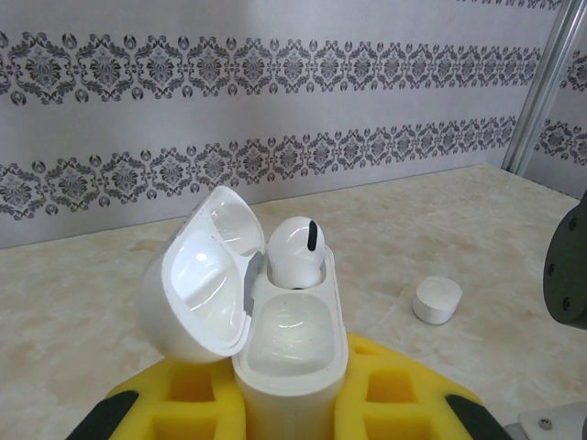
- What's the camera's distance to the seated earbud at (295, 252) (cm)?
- Around 8.9 cm.
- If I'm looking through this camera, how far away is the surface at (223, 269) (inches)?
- Looks like 3.0 in.
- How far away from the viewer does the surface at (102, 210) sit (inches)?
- I'd say 18.6 in.
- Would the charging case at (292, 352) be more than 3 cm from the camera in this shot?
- Yes.
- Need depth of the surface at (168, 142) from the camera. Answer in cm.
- The surface at (168, 142) sits about 47.3 cm away.
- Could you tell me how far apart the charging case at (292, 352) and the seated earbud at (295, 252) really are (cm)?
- Close to 2.8 cm.
